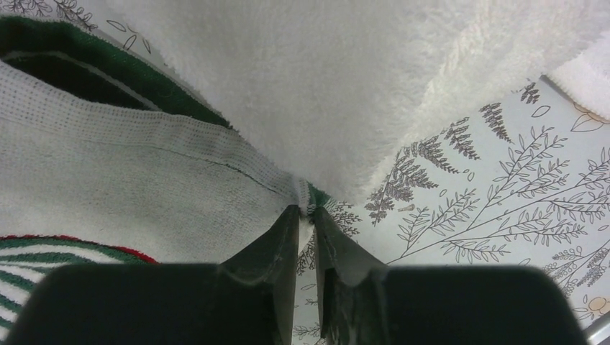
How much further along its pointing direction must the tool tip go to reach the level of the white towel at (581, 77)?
Counting only the direction the gripper points, the white towel at (581, 77) is ahead of the jaw tips by 48 millimeters.
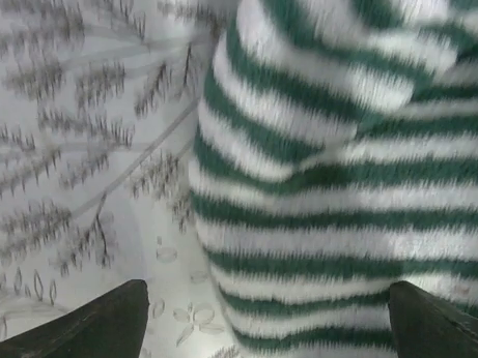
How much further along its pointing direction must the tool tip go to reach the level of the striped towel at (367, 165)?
Counting only the direction the gripper points, the striped towel at (367, 165) is ahead of the jaw tips by 29 millimeters.
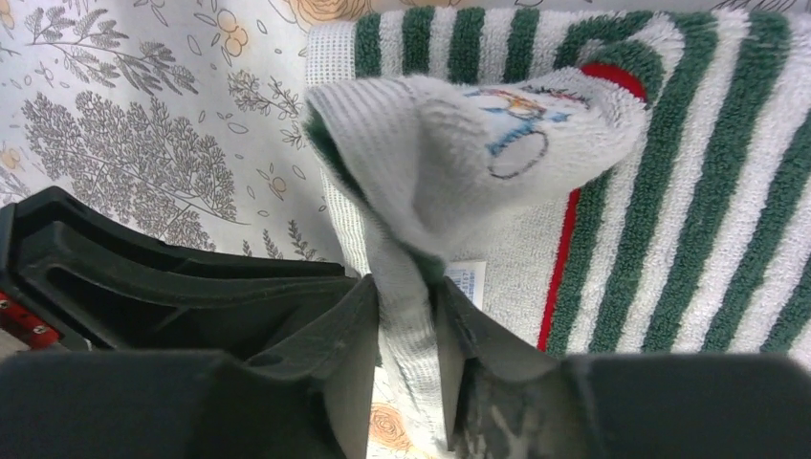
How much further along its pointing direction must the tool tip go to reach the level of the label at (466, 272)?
Counting only the direction the gripper points, the label at (466, 272) is ahead of the jaw tips by 6 millimeters.
